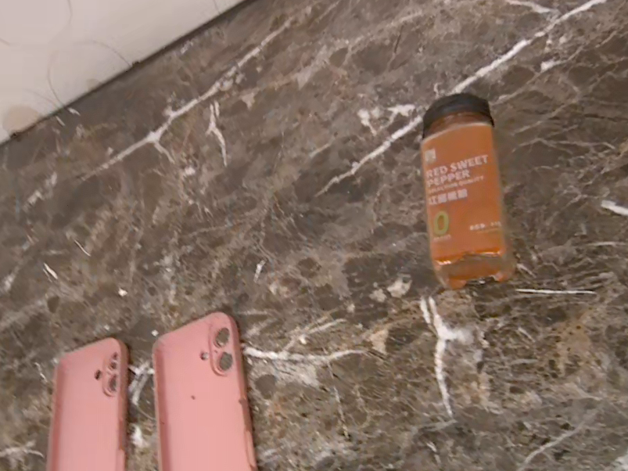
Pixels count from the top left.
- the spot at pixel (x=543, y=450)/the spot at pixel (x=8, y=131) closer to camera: The spot at pixel (x=543, y=450)
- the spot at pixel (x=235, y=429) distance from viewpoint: 350 mm
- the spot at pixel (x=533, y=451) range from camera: 282 mm
